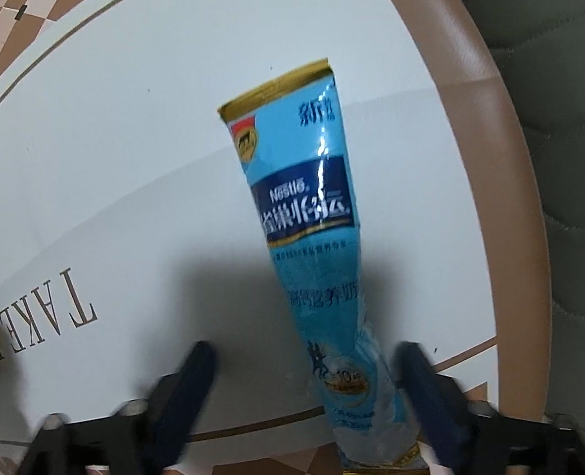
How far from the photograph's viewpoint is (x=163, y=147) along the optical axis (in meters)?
0.117

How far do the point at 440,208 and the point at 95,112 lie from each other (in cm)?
16.8

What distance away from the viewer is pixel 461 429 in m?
0.055

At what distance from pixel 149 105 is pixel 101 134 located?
0.028 metres

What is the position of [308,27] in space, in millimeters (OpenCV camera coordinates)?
(6, -94, 111)

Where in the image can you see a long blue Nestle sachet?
(309, 237)

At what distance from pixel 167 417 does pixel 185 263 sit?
0.226ft

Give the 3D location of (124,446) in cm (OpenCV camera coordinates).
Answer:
(-4.0, 4.6, 4.9)

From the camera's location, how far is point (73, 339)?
0.128 meters

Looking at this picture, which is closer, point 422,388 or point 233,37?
point 422,388

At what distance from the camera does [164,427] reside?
62mm

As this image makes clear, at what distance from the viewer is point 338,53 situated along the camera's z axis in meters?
0.112

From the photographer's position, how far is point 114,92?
0.373 ft

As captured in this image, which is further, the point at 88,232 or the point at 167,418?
the point at 88,232

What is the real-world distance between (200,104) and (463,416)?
0.143 meters

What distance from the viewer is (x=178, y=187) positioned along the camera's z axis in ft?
0.391

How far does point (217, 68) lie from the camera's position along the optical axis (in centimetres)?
11.3
